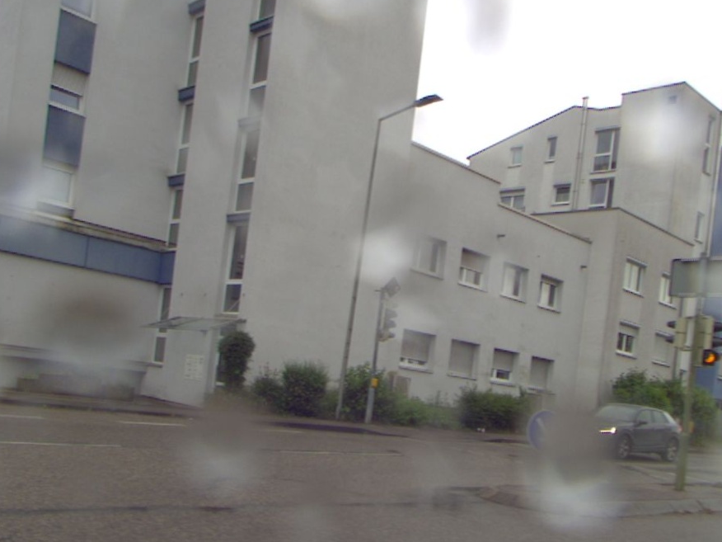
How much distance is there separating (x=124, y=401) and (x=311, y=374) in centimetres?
501

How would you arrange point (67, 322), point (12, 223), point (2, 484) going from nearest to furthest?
point (2, 484) < point (67, 322) < point (12, 223)

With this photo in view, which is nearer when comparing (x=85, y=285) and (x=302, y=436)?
(x=302, y=436)

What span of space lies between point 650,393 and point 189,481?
26847 millimetres

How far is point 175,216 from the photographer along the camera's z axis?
27.3 meters

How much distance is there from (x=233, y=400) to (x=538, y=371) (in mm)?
16979

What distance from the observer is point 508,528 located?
895 centimetres

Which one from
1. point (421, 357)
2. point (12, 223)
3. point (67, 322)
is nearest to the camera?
point (67, 322)

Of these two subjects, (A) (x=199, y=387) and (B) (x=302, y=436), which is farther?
(A) (x=199, y=387)

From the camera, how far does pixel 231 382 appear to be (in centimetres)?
2148

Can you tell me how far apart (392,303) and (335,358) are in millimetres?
2987

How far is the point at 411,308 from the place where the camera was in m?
28.3

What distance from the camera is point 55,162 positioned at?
2474 centimetres

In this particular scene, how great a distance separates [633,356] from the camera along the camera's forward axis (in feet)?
122

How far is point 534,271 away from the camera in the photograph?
33.5m

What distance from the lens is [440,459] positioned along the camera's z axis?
52.8 ft

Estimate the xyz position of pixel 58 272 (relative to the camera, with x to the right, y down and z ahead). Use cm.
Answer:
(-909, 8, 2449)

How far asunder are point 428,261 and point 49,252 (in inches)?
504

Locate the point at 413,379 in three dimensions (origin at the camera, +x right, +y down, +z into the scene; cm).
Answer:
(185, 368, 2823)

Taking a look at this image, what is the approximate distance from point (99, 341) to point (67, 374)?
3.82 ft

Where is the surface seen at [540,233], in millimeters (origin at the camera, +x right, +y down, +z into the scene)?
(7287, -1428, 33706)

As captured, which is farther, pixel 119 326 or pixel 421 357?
pixel 421 357

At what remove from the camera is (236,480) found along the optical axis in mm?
10157
